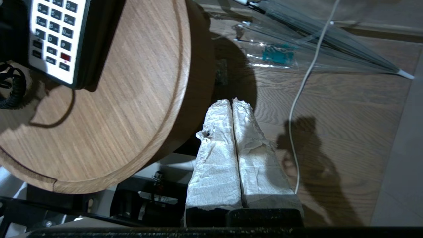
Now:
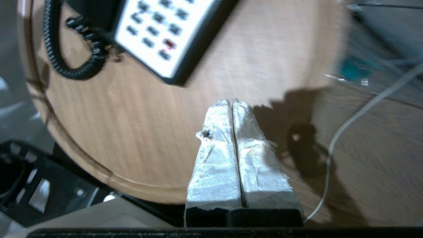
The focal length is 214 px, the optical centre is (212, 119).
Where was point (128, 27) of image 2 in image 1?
[34, 52]
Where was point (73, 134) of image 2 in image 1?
[17, 156]
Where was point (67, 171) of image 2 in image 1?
[33, 206]
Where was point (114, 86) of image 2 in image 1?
[42, 105]
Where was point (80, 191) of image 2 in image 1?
[49, 223]
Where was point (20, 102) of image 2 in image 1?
out of view
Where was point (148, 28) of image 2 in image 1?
[47, 48]
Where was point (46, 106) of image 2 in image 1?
out of view
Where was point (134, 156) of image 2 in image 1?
[71, 159]
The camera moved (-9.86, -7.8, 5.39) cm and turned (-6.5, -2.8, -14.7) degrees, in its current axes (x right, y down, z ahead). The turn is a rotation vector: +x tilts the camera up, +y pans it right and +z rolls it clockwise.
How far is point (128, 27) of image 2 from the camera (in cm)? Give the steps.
Match in image 1: (34, 52)
Lens distortion: small
Corrected for the turn = (34, 52) rotated by (6.5, 2.8, 14.7) degrees = (68, -16)
Disparity in x = 68 − 128 = -60 px
Pixels from centre = 68 − 212 = -144 px
Depth = (focal length × move right − pixels from centre × move ahead) ÷ disparity = (214 × (-9.86) − (-144) × 5.39) ÷ (-60) = (-2110.04 − (-776.16)) ÷ (-60) = -1333.88 ÷ (-60) = 22.2 cm
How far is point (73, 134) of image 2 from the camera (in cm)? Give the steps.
Match in image 1: (17, 156)
Lens distortion: small
Corrected for the turn = (17, 156) rotated by (6.5, 2.8, 14.7) degrees = (35, 84)
Disparity in y = 84 − 134 = -50 px
Pixels from centre = 84 − 119 = -35 px
Depth = (focal length × move down − pixels from centre × move ahead) ÷ disparity = (214 × (-7.8) − (-35) × 5.39) ÷ (-50) = (-1669.2 − (-188.65)) ÷ (-50) = -1480.55 ÷ (-50) = 29.6 cm
